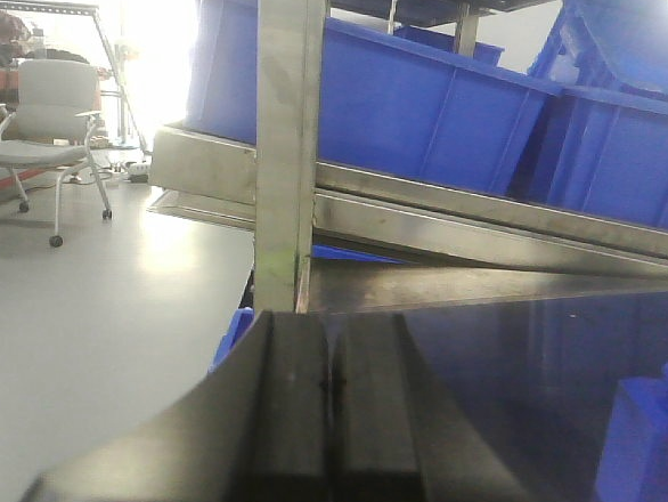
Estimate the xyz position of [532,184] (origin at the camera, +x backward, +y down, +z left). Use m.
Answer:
(-0.774, -0.091, -0.269)

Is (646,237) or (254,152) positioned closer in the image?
(254,152)

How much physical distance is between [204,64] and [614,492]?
1.895 ft

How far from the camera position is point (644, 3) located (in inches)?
34.72

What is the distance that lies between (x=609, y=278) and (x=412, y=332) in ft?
0.990

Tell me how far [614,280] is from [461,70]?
305 mm

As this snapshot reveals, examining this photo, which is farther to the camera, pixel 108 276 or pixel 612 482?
pixel 108 276

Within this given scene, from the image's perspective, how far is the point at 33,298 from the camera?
2091mm

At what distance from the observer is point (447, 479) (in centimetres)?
7.0

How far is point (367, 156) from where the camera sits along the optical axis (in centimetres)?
72.5

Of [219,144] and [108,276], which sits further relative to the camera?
[108,276]

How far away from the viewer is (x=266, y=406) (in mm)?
86

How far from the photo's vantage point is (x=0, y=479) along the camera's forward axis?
126.3 centimetres

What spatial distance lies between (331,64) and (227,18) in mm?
132

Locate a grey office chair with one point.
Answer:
(38, 131)

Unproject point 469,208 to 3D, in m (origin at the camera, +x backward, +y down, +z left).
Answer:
(-0.674, -0.051, -0.160)

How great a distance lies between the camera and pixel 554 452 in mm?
356

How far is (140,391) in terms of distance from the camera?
1.592m
